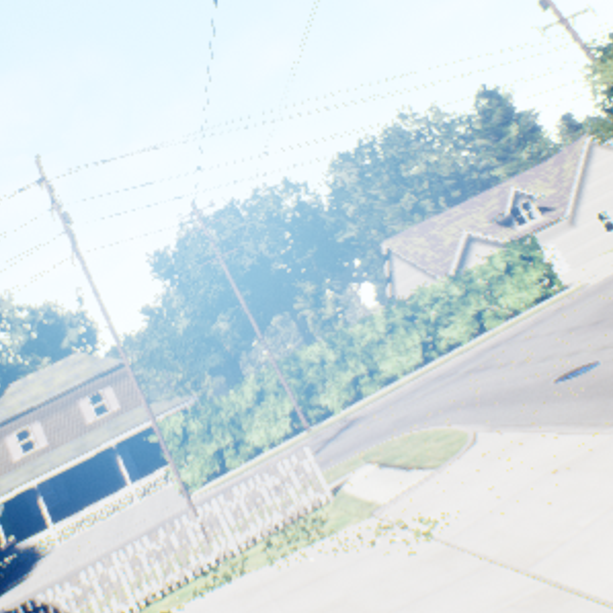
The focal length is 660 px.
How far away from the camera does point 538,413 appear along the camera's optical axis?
15.4 m

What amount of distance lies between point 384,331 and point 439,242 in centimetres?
1776

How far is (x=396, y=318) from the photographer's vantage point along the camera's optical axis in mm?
35057

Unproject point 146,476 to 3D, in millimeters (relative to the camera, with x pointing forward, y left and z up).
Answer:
(40275, 9863, -9930)

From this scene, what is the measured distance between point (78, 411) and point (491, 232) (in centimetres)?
3118

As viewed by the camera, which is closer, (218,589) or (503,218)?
(218,589)

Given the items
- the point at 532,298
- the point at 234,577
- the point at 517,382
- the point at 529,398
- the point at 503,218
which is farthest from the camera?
the point at 503,218

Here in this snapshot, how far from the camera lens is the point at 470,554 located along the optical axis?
32.3ft

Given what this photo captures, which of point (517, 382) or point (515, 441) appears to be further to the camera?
point (517, 382)

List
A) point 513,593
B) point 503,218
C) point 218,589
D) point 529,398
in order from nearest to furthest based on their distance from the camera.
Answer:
point 513,593 → point 218,589 → point 529,398 → point 503,218

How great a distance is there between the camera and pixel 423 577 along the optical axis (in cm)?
966

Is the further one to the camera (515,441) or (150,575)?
(150,575)

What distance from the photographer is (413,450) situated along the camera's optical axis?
17.3m

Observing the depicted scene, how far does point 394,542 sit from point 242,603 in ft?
8.56

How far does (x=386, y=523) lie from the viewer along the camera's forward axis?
12.9 m

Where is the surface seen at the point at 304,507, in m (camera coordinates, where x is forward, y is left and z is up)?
(16.91, 0.25, -4.64)

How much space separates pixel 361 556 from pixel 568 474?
336 centimetres

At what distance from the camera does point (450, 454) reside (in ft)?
49.8

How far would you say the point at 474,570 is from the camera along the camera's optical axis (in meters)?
9.23

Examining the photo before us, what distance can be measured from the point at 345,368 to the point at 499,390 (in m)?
14.4

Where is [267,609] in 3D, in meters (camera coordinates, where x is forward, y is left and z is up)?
(10.63, 0.71, -4.38)

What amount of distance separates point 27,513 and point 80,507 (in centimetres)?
325

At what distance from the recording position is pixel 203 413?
31513 millimetres
